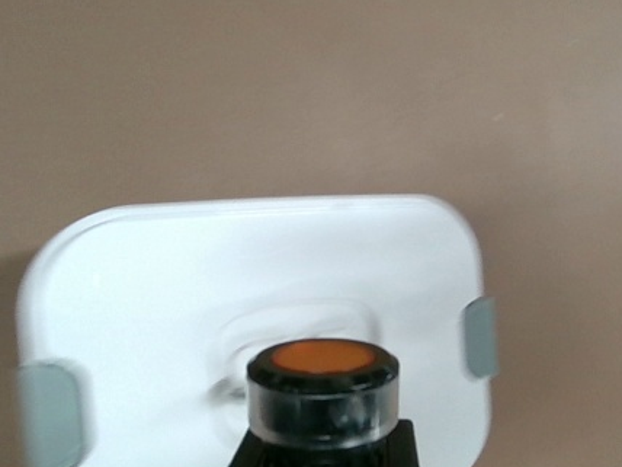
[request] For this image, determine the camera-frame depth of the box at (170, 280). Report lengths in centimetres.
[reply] 35.6 centimetres from the camera.
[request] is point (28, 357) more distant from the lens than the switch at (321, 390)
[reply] yes
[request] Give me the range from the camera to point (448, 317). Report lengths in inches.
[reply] 17.0 inches from the camera.
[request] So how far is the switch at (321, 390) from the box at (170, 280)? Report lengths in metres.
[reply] 0.255 metres
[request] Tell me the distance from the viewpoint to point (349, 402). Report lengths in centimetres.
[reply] Close to 11.6 centimetres.
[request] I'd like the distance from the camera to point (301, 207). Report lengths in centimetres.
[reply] Depth: 39.6 centimetres.
